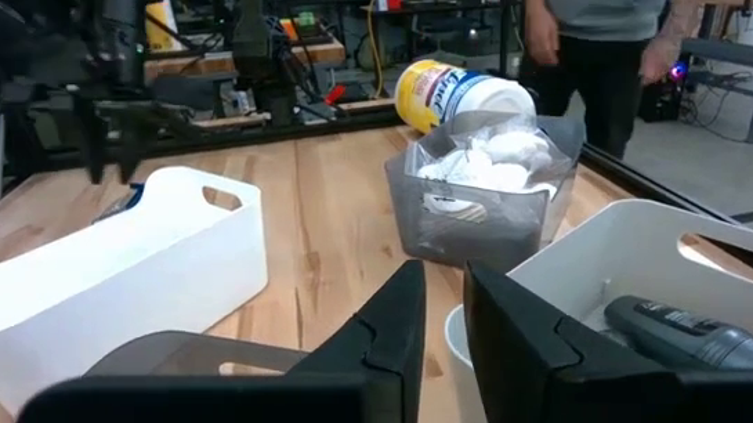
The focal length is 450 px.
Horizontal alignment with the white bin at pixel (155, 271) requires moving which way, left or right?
left
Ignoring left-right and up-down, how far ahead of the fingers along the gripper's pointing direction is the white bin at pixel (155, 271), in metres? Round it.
0.15 meters
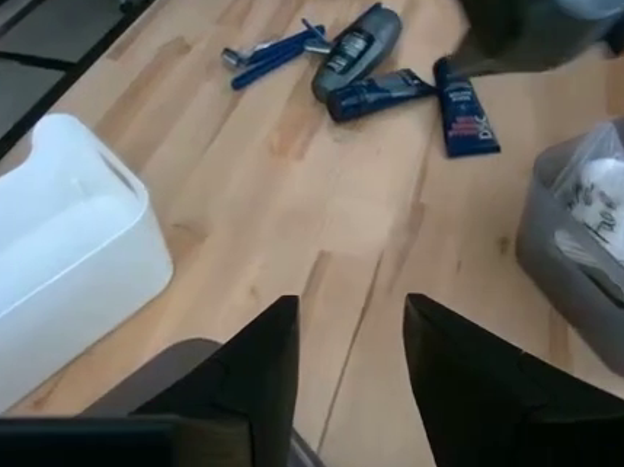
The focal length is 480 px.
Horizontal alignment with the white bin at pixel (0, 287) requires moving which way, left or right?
left
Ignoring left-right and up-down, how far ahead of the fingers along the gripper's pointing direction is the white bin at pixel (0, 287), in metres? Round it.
0.22 meters
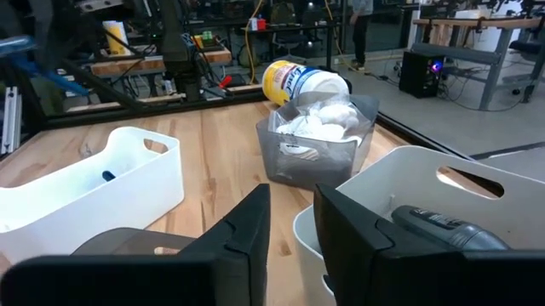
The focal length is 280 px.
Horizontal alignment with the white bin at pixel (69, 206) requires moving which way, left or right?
left
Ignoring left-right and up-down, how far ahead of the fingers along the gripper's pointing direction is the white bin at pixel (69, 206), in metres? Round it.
0.12 meters
